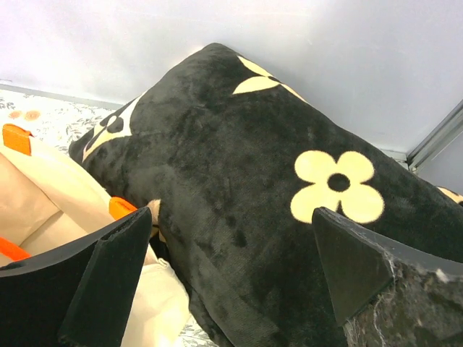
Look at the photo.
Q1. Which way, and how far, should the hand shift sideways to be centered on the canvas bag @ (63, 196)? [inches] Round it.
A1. left 10 inches

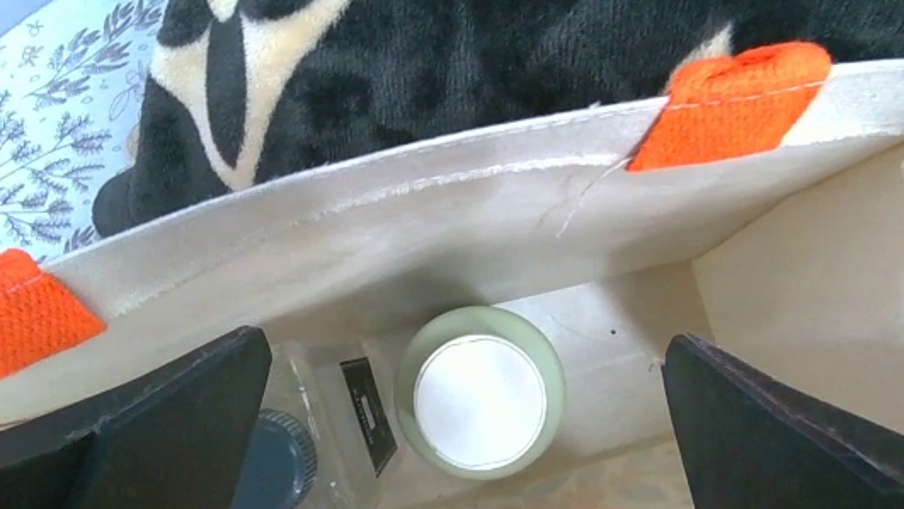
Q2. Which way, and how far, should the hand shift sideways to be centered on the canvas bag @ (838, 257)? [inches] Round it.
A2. right 5 inches

